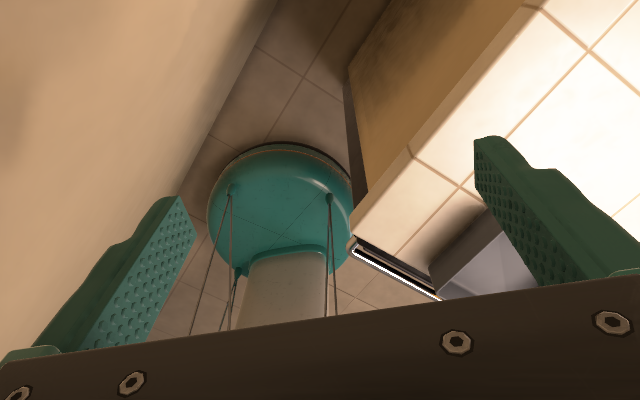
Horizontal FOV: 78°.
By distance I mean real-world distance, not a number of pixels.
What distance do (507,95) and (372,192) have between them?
184 mm

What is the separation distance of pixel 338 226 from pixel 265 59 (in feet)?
1.938

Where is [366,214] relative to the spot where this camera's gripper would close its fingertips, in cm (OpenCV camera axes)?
(5.5, 2.1, 33.4)

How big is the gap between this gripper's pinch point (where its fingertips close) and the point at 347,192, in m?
1.177

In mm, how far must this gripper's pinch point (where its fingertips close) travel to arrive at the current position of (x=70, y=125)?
164

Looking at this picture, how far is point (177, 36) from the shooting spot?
33.7 centimetres

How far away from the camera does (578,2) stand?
14.30 inches

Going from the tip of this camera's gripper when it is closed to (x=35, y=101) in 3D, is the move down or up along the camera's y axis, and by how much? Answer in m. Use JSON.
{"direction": "up", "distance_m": 0.039}

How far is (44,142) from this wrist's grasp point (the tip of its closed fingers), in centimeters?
15.4

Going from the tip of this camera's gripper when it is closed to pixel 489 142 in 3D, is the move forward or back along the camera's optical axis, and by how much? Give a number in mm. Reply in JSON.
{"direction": "back", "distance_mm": 19}

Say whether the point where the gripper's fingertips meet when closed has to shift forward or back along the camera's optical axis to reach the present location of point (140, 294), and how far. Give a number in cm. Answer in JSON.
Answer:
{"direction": "back", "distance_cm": 3.5}

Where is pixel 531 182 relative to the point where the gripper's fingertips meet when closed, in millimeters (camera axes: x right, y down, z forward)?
(56, -1, -45)

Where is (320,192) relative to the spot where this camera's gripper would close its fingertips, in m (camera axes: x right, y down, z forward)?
(0.000, -0.020, 1.124)

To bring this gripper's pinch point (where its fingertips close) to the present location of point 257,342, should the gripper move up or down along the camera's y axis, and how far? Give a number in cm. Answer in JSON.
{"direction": "down", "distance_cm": 2.7}

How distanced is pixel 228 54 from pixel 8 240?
0.591 meters

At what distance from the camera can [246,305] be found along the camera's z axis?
120.1 cm

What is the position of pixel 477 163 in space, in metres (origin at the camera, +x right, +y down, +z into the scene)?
(0.055, -0.013, 0.140)

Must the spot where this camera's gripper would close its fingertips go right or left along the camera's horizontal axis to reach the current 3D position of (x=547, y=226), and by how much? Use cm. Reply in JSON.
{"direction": "right", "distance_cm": 5.1}

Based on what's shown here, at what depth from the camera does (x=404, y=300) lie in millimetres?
1780

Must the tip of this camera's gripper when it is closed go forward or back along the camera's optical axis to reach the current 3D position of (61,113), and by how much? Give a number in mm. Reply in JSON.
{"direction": "forward", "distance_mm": 52}
